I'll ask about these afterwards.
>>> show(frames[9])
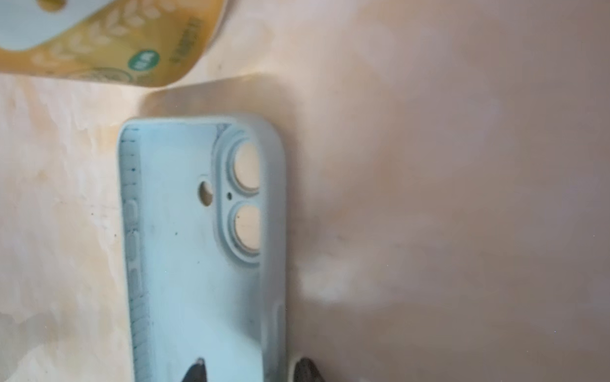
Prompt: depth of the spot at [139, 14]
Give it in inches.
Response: ~2.7 inches

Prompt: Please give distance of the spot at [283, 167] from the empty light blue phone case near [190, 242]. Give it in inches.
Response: ~1.9 inches

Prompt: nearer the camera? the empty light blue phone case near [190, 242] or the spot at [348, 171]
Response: the spot at [348, 171]

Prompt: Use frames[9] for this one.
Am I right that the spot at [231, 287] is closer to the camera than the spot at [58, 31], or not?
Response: no

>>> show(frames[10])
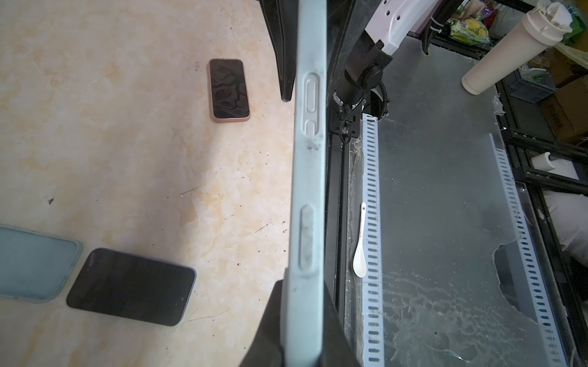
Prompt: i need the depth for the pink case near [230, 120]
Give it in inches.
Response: ~16.0 inches

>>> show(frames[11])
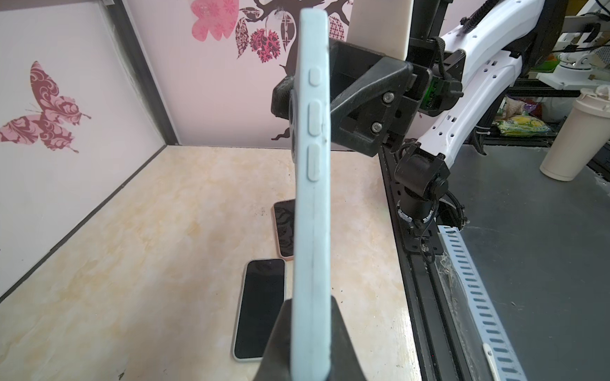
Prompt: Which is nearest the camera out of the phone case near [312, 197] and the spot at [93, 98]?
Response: the phone case near [312, 197]

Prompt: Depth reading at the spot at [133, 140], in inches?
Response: ~28.6 inches

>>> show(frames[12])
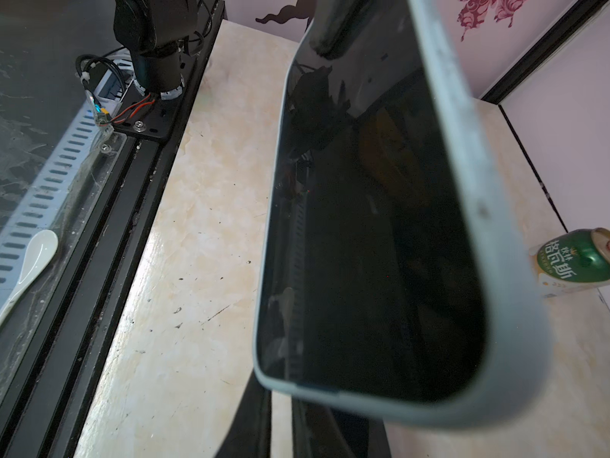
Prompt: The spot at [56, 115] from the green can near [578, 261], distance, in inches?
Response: ~26.3 inches

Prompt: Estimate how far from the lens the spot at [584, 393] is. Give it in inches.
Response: ~15.0 inches

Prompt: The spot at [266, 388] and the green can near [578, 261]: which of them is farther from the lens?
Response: the green can near [578, 261]

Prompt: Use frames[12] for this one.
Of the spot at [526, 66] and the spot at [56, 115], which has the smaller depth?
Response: the spot at [56, 115]

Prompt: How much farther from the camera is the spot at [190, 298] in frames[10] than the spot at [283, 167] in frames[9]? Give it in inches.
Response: 8.3 inches

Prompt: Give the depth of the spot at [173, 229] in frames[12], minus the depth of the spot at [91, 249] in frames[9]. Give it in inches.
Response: 5.1 inches

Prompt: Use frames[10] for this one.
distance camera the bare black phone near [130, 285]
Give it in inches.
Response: ~11.3 inches

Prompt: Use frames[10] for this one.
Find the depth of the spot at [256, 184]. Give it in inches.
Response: ~15.0 inches

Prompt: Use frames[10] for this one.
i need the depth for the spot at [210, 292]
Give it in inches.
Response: ~12.2 inches

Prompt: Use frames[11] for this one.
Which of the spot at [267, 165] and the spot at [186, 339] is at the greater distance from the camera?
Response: the spot at [267, 165]

